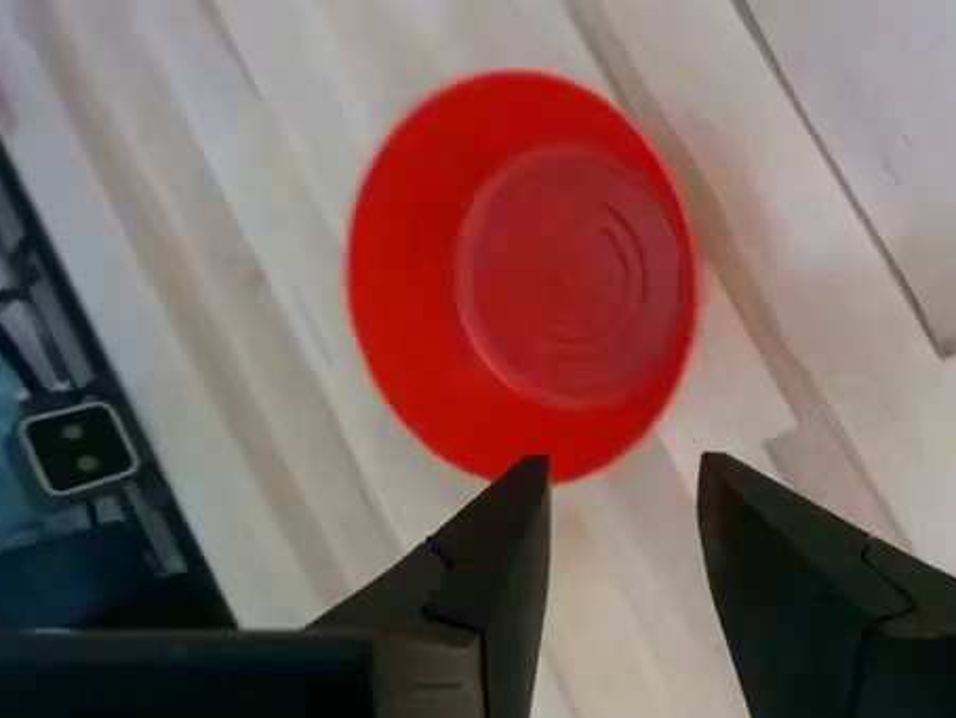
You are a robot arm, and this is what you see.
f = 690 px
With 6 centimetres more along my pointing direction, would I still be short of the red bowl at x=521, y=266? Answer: yes
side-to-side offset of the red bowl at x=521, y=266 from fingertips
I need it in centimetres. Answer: Maybe 3.0 centimetres to the left.
